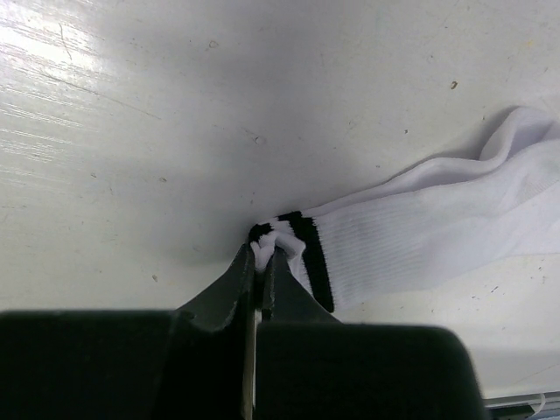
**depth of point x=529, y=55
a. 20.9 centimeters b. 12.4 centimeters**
b

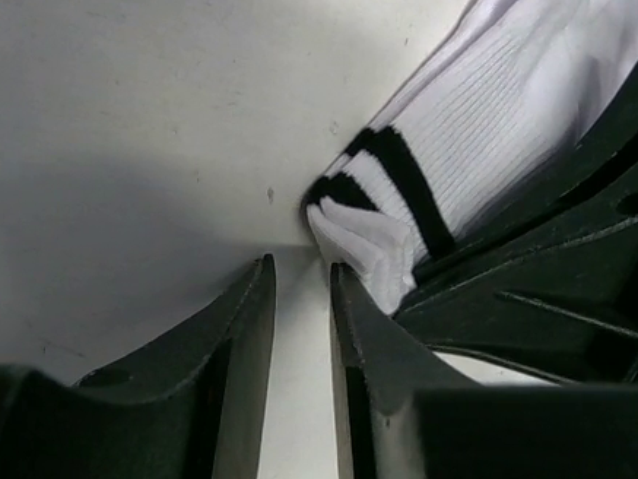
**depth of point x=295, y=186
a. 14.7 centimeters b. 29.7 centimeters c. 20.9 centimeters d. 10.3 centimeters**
a

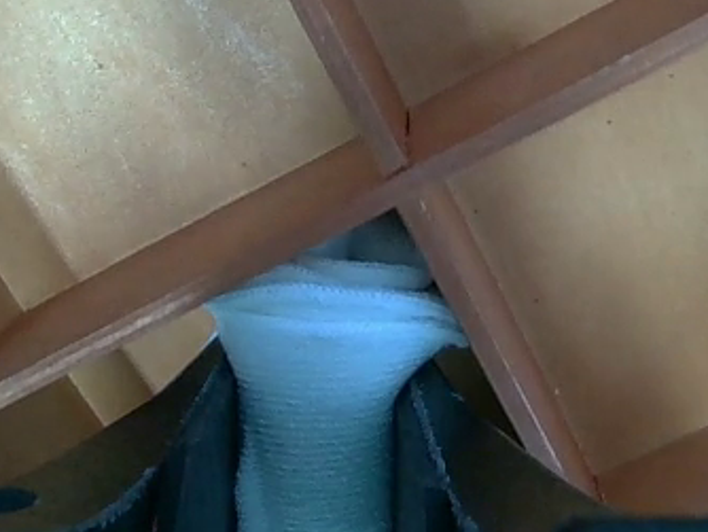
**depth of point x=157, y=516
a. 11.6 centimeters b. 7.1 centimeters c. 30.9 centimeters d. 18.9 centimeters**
b

